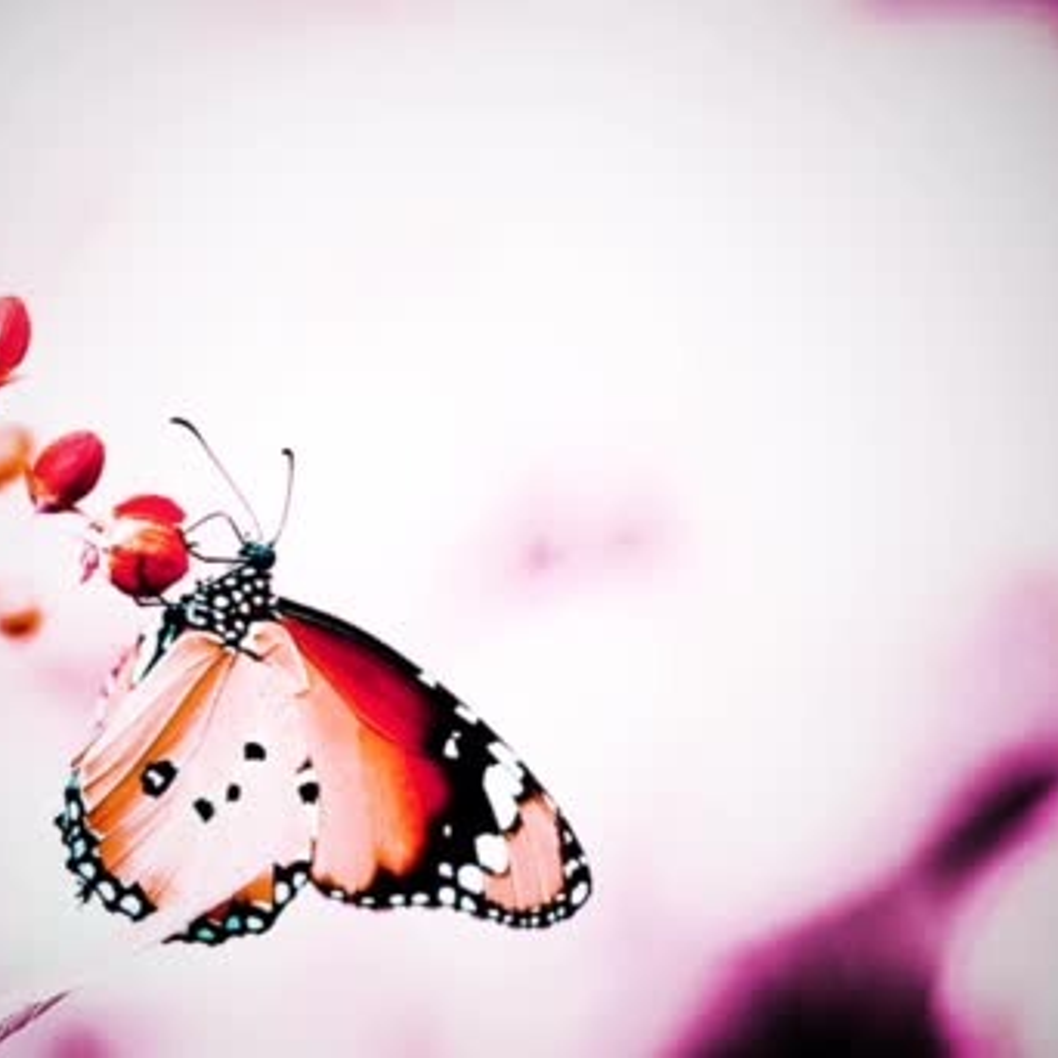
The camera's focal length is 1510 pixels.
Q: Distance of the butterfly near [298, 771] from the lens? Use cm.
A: The depth is 14.4 cm.
